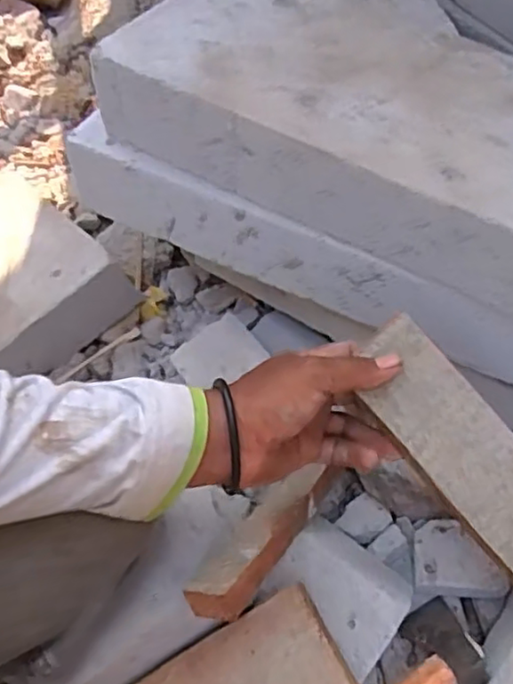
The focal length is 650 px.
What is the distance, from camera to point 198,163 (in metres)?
0.520

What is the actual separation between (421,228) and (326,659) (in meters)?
0.311

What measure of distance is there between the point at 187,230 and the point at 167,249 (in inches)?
6.76

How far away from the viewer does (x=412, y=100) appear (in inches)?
18.80

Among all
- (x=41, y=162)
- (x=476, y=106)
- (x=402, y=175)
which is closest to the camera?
(x=402, y=175)

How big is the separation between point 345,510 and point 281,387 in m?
0.248

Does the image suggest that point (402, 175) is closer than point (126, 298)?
Yes

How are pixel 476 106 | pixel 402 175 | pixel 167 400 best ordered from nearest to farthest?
pixel 167 400, pixel 402 175, pixel 476 106

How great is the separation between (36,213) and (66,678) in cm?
45.5

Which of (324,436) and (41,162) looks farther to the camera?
(41,162)

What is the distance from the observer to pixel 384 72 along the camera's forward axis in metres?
0.497

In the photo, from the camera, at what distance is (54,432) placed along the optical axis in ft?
1.148

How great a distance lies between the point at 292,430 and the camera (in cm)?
38.6

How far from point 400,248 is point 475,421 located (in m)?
0.135

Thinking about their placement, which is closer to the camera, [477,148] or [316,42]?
[477,148]

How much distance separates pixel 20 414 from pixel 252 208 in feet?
0.827

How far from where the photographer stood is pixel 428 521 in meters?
0.552

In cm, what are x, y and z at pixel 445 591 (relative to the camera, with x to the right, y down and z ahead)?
(16.3, 21.4, 53.8)

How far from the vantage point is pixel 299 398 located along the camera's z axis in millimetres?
381

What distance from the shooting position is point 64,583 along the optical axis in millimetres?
397

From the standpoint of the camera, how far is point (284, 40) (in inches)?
20.68

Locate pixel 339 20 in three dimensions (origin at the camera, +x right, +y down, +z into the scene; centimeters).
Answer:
(7.2, -27.1, 54.4)

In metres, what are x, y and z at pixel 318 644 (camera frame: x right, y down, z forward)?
(0.046, 0.217, 0.458)
